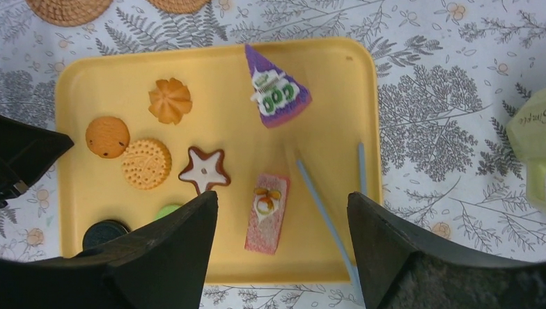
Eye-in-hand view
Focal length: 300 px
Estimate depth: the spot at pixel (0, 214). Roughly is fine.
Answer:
32 centimeters
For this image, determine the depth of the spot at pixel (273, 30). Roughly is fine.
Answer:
29 centimeters
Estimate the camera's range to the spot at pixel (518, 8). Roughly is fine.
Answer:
27 centimeters
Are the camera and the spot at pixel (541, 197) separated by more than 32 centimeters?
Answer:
no
